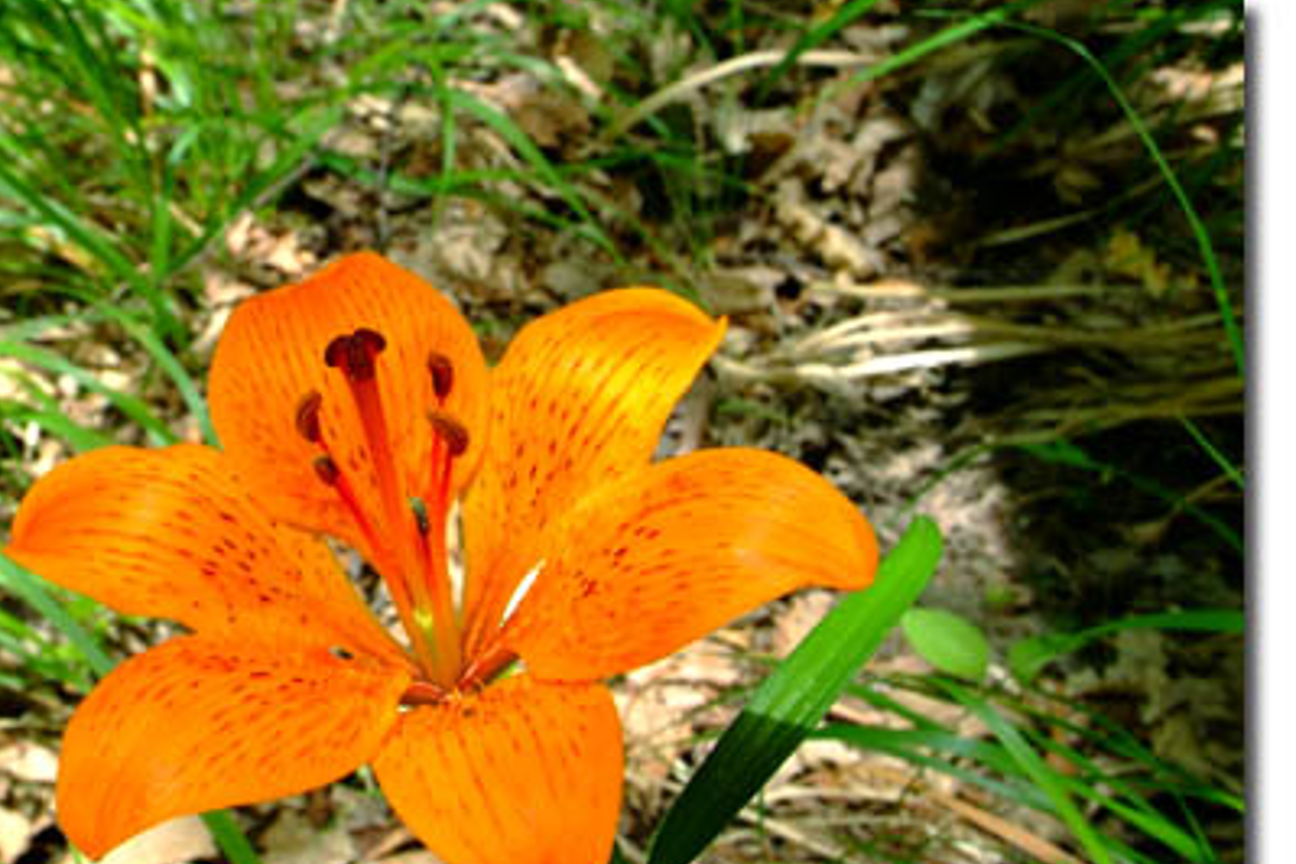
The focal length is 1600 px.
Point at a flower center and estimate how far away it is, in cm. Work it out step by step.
Pixel: (397, 492)
Endpoints: (358, 329), (446, 690)
Apparent size = √((446 − 358)² + (690 − 329)²) = 372 px
True size ≈ 5.0 cm
Distance = focal length × true size / apparent size = 1600 × 5.0 / 372 = 21.5 cm
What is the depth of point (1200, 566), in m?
0.309
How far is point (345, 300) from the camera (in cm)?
22.1
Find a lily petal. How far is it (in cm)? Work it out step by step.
Pixel: (186, 547)
Endpoints: (27, 495), (394, 648)
Apparent size = √((394 − 27)² + (648 − 495)²) = 398 px
True size ≈ 5.2 cm
Distance = focal length × true size / apparent size = 1600 × 5.2 / 398 = 20.9 cm
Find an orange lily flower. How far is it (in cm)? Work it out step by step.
Pixel: (388, 488)
Endpoints: (69, 722), (823, 482)
Apparent size = √((823 − 69)² + (722 − 482)²) = 791 px
True size ≈ 10.2 cm
Distance = focal length × true size / apparent size = 1600 × 10.2 / 791 = 20.6 cm
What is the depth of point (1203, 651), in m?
0.309
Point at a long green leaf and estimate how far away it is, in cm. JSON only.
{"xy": [790, 706], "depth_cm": 21.6}
